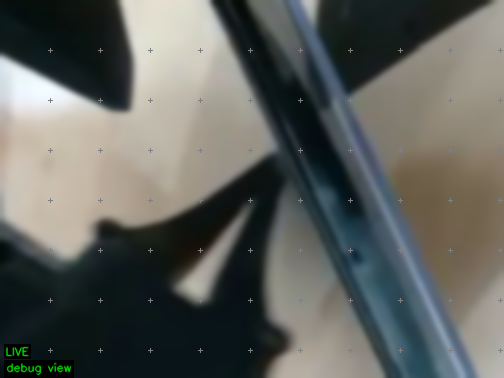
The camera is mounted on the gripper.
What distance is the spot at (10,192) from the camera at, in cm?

approx. 39.3 cm

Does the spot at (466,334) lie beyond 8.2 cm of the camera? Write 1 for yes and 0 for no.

1

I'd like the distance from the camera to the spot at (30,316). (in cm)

approx. 11.3 cm

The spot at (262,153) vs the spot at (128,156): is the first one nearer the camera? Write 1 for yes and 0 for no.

1

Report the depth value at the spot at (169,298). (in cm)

approx. 12.0 cm

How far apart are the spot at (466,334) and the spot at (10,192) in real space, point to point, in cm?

approx. 32.6 cm

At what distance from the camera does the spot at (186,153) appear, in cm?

approx. 25.9 cm

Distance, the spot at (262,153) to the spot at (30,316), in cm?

approx. 13.1 cm

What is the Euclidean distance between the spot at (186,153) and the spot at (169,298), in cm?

approx. 14.5 cm

